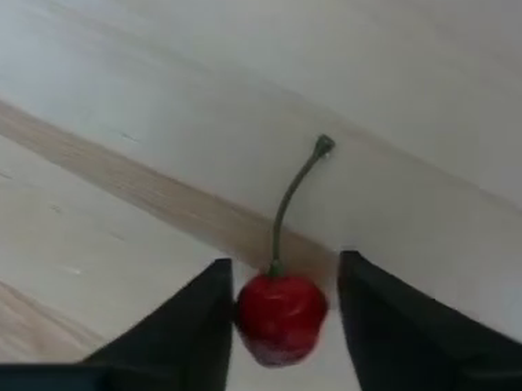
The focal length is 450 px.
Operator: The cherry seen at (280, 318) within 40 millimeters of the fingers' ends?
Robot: yes
